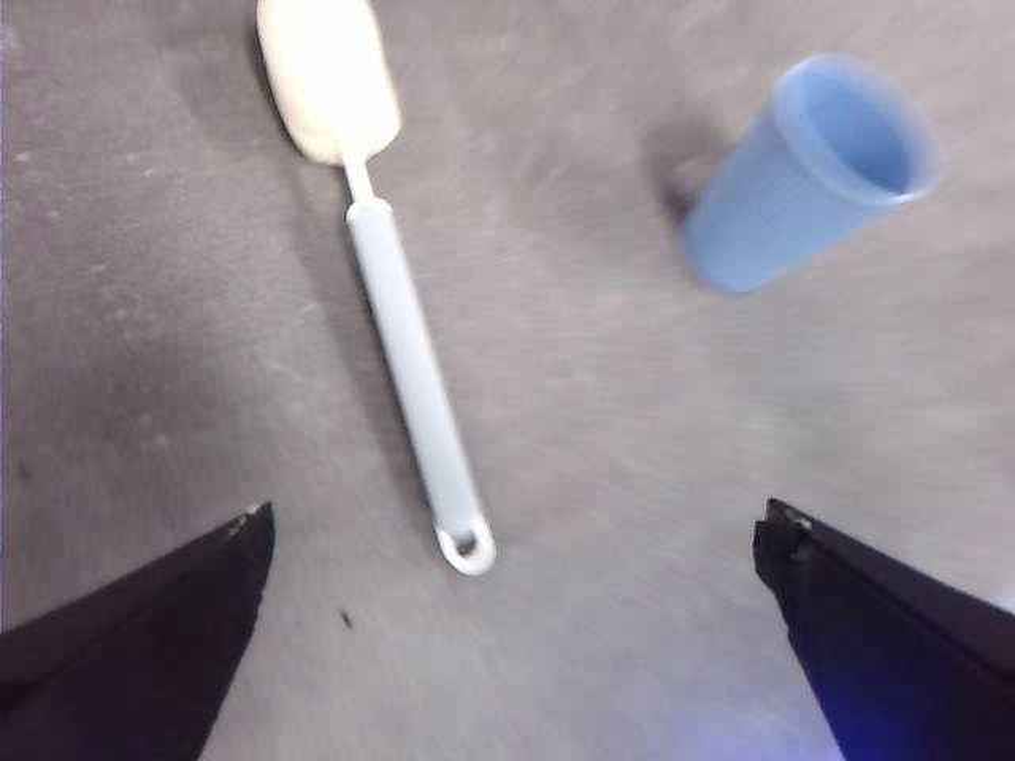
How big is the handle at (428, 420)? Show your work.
True span ≈ 17.2 cm
Endpoints: (361, 199), (475, 572)
Apparent span = √((475 - 361)² + (572 - 199)²) = 390 px
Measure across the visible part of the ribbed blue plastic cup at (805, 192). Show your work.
True span ≈ 6.9 cm
Endpoints: (761, 115), (833, 242)
Apparent span = √((833 - 761)² + (242 - 115)²) = 146 px
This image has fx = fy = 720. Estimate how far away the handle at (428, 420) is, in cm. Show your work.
Depth = focal length × true span / apparent span = 720 × 17.2 / 390 = 31.8 cm
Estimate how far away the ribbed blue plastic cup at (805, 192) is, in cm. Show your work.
Depth = focal length × true span / apparent span = 720 × 6.9 / 146 = 34.0 cm
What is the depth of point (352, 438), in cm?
30.6
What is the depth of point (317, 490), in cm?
29.1
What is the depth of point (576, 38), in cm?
46.6
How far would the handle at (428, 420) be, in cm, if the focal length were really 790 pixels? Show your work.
Depth = focal length × true span / apparent span = 790 × 17.2 / 390 = 34.8 cm
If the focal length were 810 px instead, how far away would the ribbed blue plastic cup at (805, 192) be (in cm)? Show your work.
Depth = focal length × true span / apparent span = 810 × 6.9 / 146 = 38.3 cm
